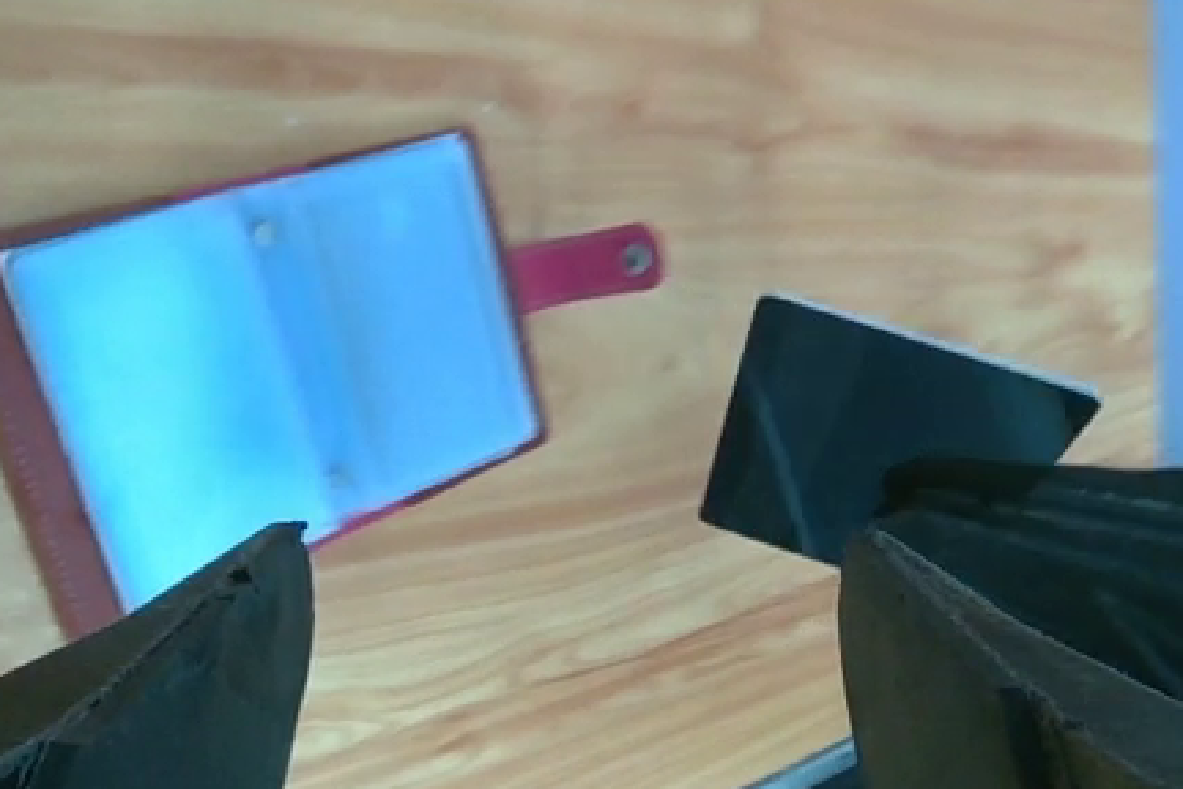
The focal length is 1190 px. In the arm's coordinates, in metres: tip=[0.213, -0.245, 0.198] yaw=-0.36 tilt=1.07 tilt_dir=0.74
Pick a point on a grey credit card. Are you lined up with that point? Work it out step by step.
Grey credit card: pixel (863, 398)
Spot straight below the gripper: (82, 475)
Error right in the picture ≈ 0.075 m
Error up in the picture ≈ 0.021 m
Picture right, in the arm's axes = (cos(yaw), sin(yaw)) = (cos(-0.36), sin(-0.36)) = (0.936, -0.352)
Picture up, in the arm's axes = (-sin(yaw), cos(yaw)) = (0.352, 0.936)
Move = error right × picture right + error up × picture up = 0.075 × (0.936, -0.352) + 0.021 × (0.352, 0.936) = (0.078, -0.007) m
Target = tip + move = (0.213, -0.245) + (0.078, -0.007) = (0.291, -0.252) m
Length of the move = √(0.078² + (-0.007)²) = 0.078 m
Lined up (within 0.02 m)? 0.078 ≥ 0.02, so no
